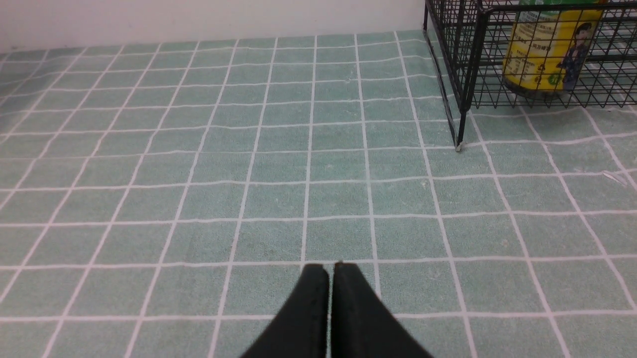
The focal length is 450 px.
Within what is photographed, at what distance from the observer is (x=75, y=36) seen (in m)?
0.566

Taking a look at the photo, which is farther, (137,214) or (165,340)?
(137,214)

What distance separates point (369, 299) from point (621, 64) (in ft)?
1.547

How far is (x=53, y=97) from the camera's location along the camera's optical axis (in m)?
0.479

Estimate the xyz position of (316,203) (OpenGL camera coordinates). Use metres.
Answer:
(-0.003, -0.014, -0.339)

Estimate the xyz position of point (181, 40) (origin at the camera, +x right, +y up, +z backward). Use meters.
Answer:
(-0.174, 0.182, -0.567)

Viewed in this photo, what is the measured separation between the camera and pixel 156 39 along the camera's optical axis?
568 millimetres

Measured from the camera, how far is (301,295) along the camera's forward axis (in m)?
0.095

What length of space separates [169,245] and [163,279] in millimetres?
29

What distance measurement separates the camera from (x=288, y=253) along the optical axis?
304 mm

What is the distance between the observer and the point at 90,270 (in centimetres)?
30.1

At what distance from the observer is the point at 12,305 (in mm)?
283

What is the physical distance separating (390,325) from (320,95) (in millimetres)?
389

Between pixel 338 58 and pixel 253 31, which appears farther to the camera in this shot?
pixel 253 31

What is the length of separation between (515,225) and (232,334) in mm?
202

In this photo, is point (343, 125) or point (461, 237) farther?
point (343, 125)

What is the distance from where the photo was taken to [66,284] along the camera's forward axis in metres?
0.293

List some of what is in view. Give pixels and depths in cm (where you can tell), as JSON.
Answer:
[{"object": "small bottle", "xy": [550, 49], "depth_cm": 36.6}, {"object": "rack", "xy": [466, 74]}]
